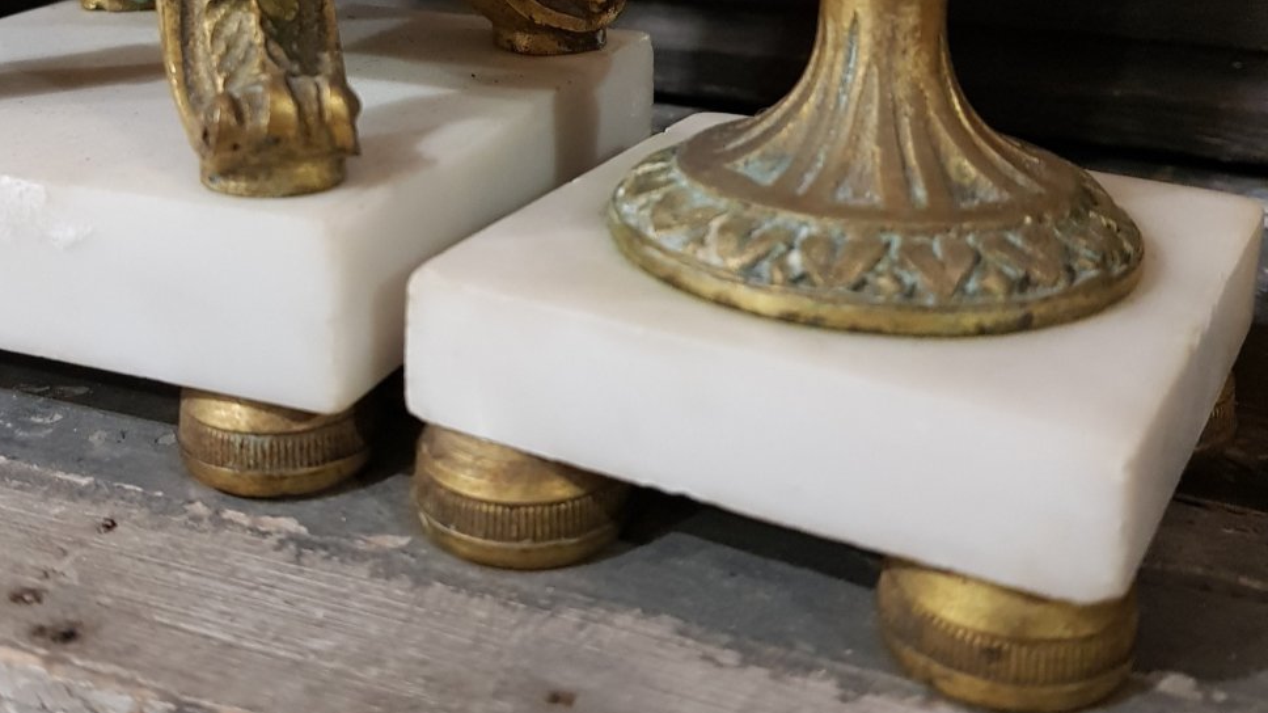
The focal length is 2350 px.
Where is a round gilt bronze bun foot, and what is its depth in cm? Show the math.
Location: (1004, 640)
Edge pixels: (878, 614), (1129, 667)
Apparent size = sqrt((1129 - 878)^2 + (667 - 614)^2) = 257 px
True size ≈ 2.6 cm
Distance from the camera = focal length * true size / apparent size = 2350 * 2.6 / 257 = 23.8 cm
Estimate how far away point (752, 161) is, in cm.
27.0
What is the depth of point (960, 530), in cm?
23.5
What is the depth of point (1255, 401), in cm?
31.1
